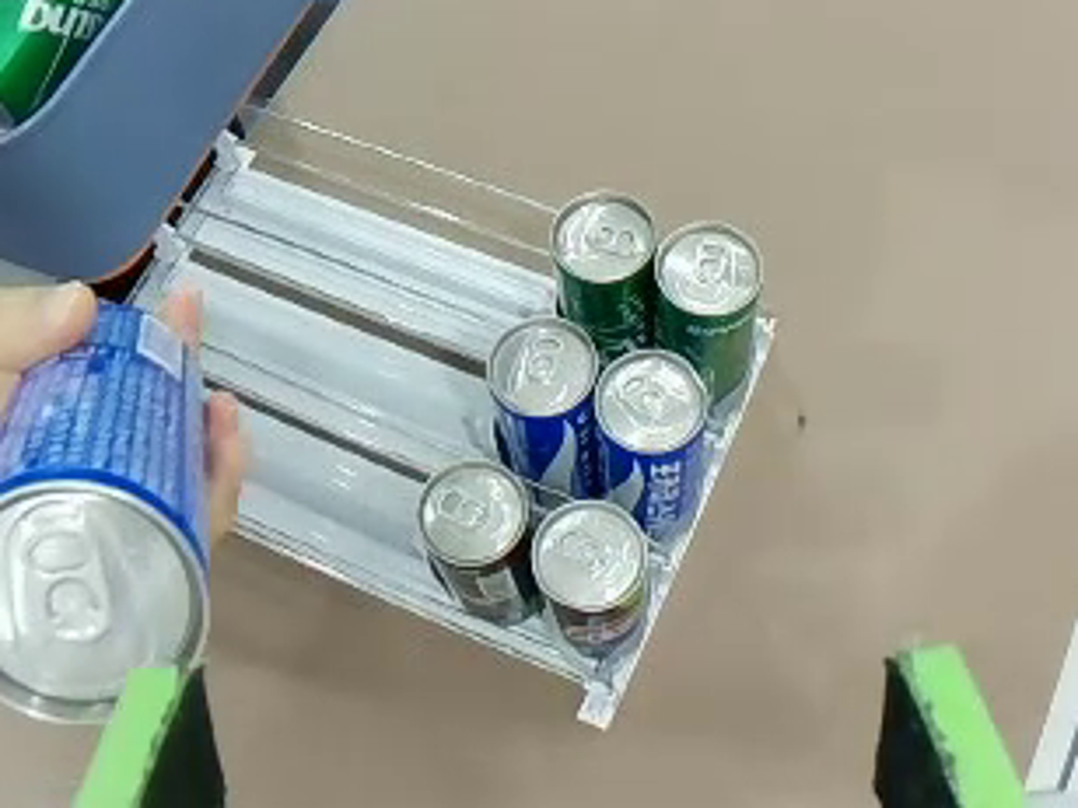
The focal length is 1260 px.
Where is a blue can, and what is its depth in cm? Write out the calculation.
Pixel: (540, 365)
Opposite edges: (498, 412), (593, 412)
Size in the image = 593 - 498 = 95 px
True size ~ 4.3 cm
Depth = focal length * true size / size in the image = 1260 * 4.3 / 95 = 57.0 cm
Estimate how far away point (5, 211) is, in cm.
45.4
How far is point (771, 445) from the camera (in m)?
0.701
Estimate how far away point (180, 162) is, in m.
0.504
